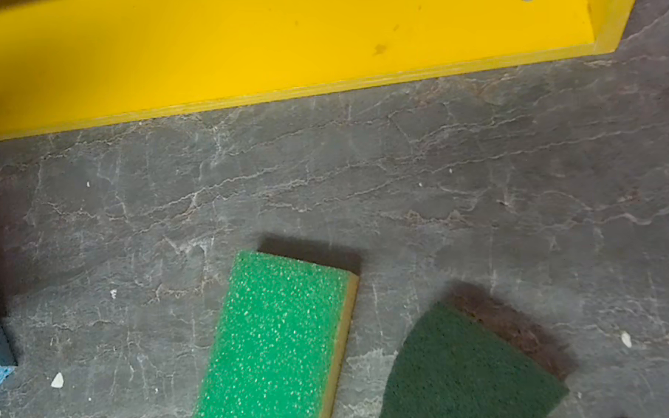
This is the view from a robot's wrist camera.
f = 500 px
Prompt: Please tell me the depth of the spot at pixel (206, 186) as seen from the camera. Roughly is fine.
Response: Estimated at 13 in.

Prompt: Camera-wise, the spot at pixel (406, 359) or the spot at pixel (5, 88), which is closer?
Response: The spot at pixel (406, 359) is nearer the lens.

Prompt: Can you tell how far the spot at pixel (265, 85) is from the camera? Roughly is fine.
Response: It's about 12 in away.

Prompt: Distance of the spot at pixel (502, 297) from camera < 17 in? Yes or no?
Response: yes

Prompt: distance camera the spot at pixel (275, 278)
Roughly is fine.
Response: It's about 11 in away.

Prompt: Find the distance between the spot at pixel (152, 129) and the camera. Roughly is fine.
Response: I'd estimate 14 in.

